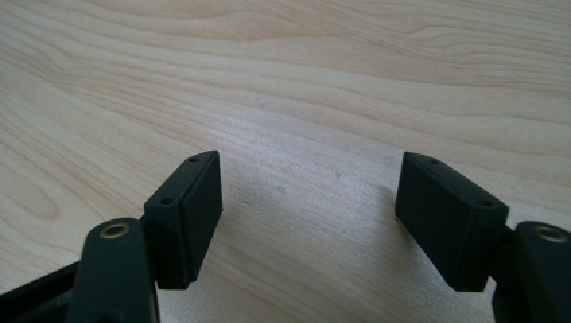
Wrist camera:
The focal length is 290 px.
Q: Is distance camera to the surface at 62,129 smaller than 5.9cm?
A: No.
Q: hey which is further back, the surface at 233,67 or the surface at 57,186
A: surface at 233,67
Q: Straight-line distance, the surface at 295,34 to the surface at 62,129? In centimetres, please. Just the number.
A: 11.9
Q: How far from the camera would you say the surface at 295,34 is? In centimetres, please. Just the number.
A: 15.1
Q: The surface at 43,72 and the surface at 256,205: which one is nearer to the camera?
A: surface at 256,205
